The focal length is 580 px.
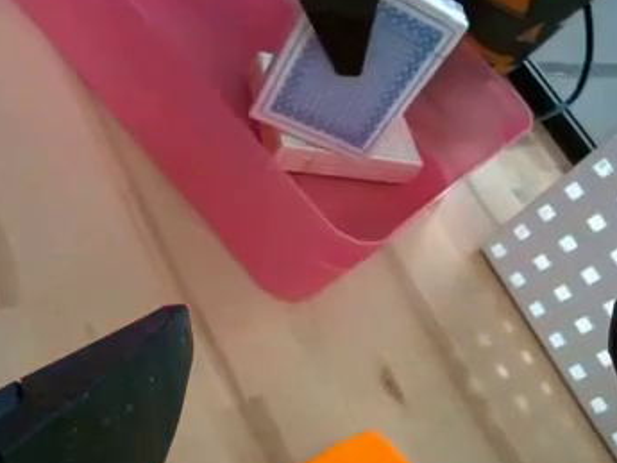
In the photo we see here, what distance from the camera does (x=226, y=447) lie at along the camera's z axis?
0.722 ft

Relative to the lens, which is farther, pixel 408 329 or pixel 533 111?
pixel 533 111

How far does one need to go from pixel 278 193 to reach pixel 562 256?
16.9cm

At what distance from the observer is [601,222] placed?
28.2cm

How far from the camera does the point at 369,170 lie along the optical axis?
1.072 ft

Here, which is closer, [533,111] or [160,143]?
[160,143]

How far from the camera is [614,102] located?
8.007 ft

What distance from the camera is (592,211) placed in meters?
0.285

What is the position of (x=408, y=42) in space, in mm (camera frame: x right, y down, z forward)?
(45, -84, 257)

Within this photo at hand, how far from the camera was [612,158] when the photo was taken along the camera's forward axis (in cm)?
27.3

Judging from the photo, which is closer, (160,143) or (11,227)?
(11,227)

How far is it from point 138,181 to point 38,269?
0.061 meters

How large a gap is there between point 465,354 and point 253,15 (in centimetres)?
24.8

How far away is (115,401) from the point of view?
0.081 m

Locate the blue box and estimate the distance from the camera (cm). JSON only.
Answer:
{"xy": [367, 77], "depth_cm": 27.1}

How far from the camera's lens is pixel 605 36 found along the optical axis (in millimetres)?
2788

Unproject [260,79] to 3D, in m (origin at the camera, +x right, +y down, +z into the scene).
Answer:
(-0.025, -0.083, 0.323)

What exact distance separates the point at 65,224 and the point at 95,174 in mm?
30
